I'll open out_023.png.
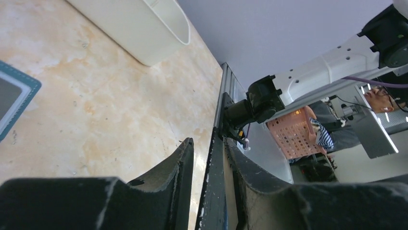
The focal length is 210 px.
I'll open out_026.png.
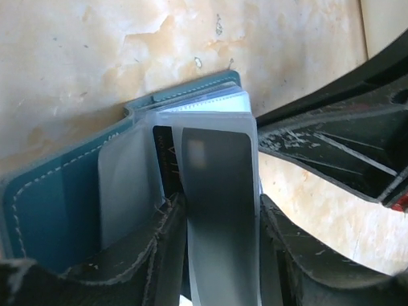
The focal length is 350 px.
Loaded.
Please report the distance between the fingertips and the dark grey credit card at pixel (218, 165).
17 mm
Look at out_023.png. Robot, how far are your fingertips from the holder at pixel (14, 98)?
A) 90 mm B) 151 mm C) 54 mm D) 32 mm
B)
